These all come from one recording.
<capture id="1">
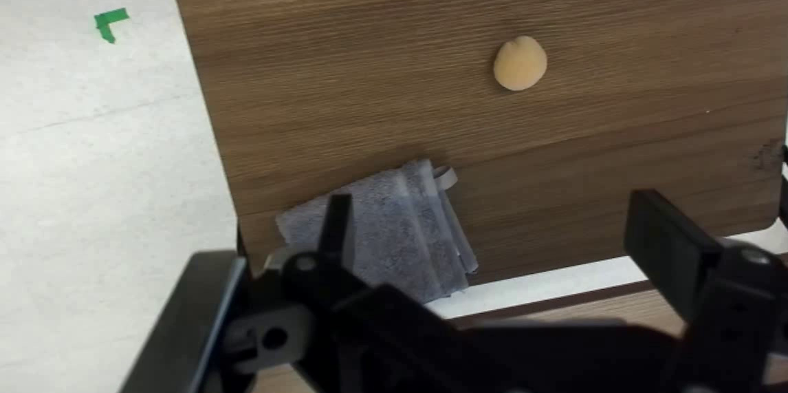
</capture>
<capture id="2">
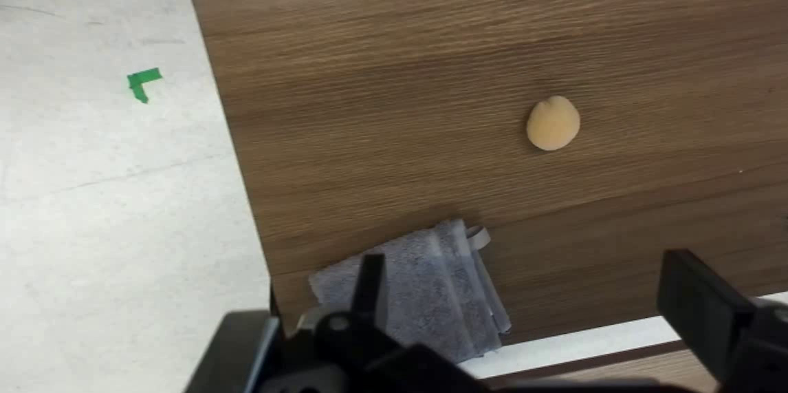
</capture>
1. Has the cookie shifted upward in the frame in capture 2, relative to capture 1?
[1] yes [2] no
2
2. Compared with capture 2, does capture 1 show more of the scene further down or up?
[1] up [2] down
2
